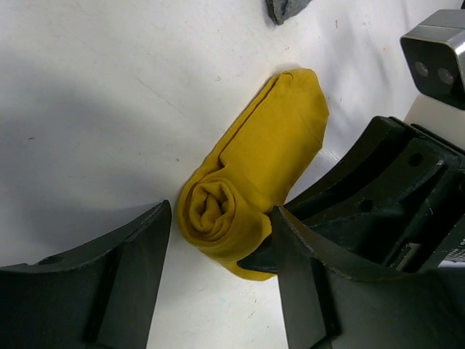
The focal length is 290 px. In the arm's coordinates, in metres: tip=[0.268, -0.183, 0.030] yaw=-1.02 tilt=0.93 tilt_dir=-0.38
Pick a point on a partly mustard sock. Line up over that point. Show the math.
Partly mustard sock: at (248, 176)
Spot straight below the gripper: (201, 201)
Offset right in the image ~ 0.037 m
Offset up in the image ~ 0.005 m
Image right, in the arm's axes = (cos(yaw), sin(yaw)) = (cos(-1.02), sin(-1.02)) = (0.523, -0.852)
Image up, in the arm's axes = (-sin(yaw), cos(yaw)) = (0.852, 0.523)
Move = offset right * image right + offset up * image up = 0.037 * (0.523, -0.852) + 0.005 * (0.852, 0.523) = (0.024, -0.029) m
Goal = tip + move = (0.268, -0.183) + (0.024, -0.029) = (0.292, -0.212) m
Length of the move = sqrt(0.024**2 + (-0.029)**2) = 0.038 m
Lined up before the move (within 0.02 m)? 0.038 >= 0.02, so no
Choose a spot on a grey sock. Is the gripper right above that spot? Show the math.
Grey sock: at (281, 10)
Spot straight below the gripper: (201, 201)
Offset right in the image ~ 0.054 m
Offset up in the image ~ 0.098 m
Image right, in the arm's axes = (cos(yaw), sin(yaw)) = (cos(-1.02), sin(-1.02)) = (0.523, -0.852)
Image up, in the arm's axes = (-sin(yaw), cos(yaw)) = (0.852, 0.523)
Move = offset right * image right + offset up * image up = 0.054 * (0.523, -0.852) + 0.098 * (0.852, 0.523) = (0.112, 0.005) m
Goal = tip + move = (0.268, -0.183) + (0.112, 0.005) = (0.380, -0.178) m
Length of the move = sqrt(0.112**2 + 0.005**2) = 0.112 m
Lined up (within 0.02 m)? 0.112 >= 0.02, so no
